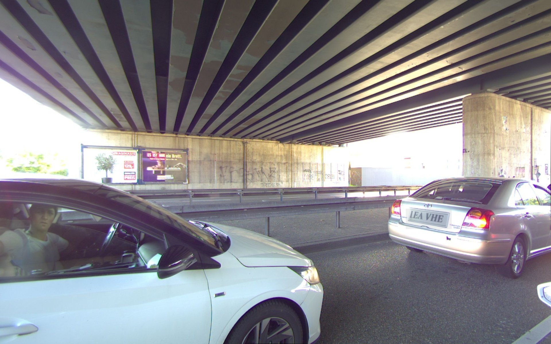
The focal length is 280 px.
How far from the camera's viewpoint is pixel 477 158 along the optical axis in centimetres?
1217

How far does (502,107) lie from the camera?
12674mm

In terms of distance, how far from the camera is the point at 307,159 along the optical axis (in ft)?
103

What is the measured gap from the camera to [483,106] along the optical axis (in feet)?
39.9

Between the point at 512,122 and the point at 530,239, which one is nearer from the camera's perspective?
the point at 530,239

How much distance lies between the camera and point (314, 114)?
64.1ft

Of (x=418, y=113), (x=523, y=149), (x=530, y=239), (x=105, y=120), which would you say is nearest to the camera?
(x=530, y=239)

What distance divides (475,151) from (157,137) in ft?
71.7

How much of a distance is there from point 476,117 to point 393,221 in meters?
10.3

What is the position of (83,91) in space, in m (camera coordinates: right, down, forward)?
(-9.11, -3.72, 13.24)

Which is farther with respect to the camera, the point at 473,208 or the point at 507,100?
the point at 507,100

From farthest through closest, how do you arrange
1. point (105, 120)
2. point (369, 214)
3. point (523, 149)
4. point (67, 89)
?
point (105, 120) → point (523, 149) → point (67, 89) → point (369, 214)

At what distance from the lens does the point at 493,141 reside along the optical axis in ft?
40.3

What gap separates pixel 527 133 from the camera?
46.5 ft

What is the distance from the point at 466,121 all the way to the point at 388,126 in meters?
11.0

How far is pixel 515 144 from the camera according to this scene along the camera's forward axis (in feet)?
43.8

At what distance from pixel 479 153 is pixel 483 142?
46 cm

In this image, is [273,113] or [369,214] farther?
[273,113]

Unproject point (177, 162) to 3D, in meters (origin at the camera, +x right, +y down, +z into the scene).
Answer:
(-8.66, -0.99, 24.35)

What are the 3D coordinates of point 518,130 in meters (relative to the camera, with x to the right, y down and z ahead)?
(11.56, -2.02, 13.55)

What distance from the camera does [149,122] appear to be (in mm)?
21100

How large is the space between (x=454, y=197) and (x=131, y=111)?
18.1 metres

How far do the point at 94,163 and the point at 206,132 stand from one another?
9086 mm
